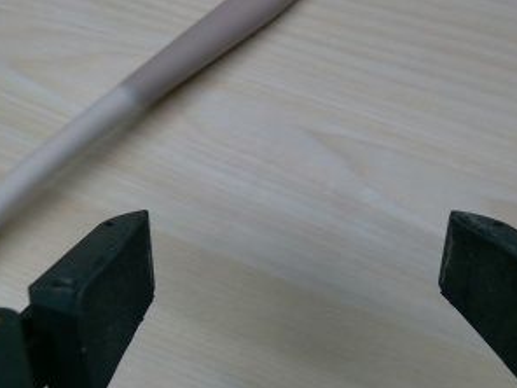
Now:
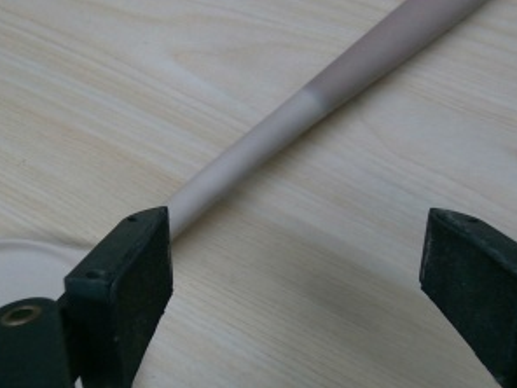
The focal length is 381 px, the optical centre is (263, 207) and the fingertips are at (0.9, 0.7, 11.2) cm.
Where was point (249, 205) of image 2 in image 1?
[78, 193]
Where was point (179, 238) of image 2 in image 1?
[4, 226]
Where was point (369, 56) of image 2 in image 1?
[179, 56]
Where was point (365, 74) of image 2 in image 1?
[177, 71]
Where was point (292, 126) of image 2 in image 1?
[108, 116]
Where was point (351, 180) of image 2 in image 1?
[172, 164]
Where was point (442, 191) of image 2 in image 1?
[249, 167]
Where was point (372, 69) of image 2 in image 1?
[184, 67]
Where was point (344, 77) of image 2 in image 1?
[158, 74]
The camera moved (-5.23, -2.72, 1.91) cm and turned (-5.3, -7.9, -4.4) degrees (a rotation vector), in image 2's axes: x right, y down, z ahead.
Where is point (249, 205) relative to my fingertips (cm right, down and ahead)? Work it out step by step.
Match in image 1: (78, 193)
Lens distortion: small
Corrected for the turn = (78, 193) rotated by (5.3, 7.9, 4.4) degrees = (141, 148)
Disparity in x = 141 - 249 = -108 px
Pixels from centre = 141 - 263 = -122 px
Depth = (focal length × move right - pixels from centre × move ahead) / disparity = (381 × (-5.23) - (-122) × 1.91) / (-108) = (-1992.63 - (-233.02)) / (-108) = -1759.61 / (-108) = 16.3 cm
Right of the camera = (x - centre x) × depth / focal length = (249 - 263) × 16.3 / 381 = -0.6 cm
Down from the camera = (y - centre y) × depth / focal length = (205 - 207) × 16.3 / 381 = -0.1 cm
From the fingertips = (right, down, depth) - fingertips = (-0.6, -0.1, 16.3) - (0.9, 0.7, 11.2) = (-1.5, -0.8, 5.1) cm
Between the fingers? no
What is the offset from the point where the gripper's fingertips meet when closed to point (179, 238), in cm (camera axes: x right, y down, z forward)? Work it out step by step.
Match in image 1: (4, 226)
Lens distortion: small
Corrected for the turn = (4, 226) rotated by (5.3, 7.9, 4.4) degrees = (75, 174)
Disparity in x = 75 - 179 = -104 px
Pixels from centre = 75 - 263 = -188 px
Depth = (focal length × move right - pixels from centre × move ahead) / disparity = (381 × (-5.23) - (-188) × 1.91) / (-104) = (-1992.63 - (-359.08)) / (-104) = -1633.55 / (-104) = 15.7 cm
Right of the camera = (x - centre x) × depth / focal length = (179 - 263) × 15.7 / 381 = -3.5 cm
Down from the camera = (y - centre y) × depth / focal length = (238 - 207) × 15.7 / 381 = 1.3 cm
From the fingertips = (right, down, depth) - fingertips = (-3.5, 1.3, 15.7) - (0.9, 0.7, 11.2) = (-4.4, 0.6, 4.5) cm
Between the fingers? no
